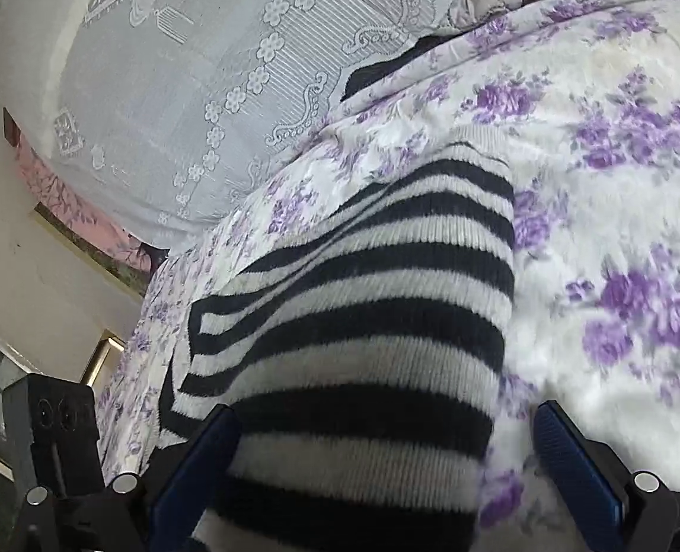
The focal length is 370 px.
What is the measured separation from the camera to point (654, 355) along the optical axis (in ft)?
0.215

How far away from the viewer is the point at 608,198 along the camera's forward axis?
0.103 m

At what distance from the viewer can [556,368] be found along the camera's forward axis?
0.287ft

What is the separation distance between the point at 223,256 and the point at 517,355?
0.430 meters

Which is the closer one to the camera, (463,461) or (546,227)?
(463,461)

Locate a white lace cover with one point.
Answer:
[208, 49]

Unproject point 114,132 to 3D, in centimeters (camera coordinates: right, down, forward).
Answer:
(-51.2, -32.2, 65.8)

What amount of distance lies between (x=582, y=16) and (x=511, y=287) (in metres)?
0.195

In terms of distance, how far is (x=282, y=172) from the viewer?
1.496ft

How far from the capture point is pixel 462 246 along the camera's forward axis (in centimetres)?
11.2

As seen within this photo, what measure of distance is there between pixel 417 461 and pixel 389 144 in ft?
0.795

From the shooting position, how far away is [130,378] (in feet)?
2.196

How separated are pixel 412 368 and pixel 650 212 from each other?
0.094 m

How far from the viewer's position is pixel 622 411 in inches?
2.54

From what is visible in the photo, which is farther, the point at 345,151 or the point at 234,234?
the point at 234,234

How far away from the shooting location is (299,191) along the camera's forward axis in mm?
366

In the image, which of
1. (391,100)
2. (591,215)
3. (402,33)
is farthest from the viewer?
(402,33)

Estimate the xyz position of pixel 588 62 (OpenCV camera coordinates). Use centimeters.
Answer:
(12.6, -12.0, 13.7)
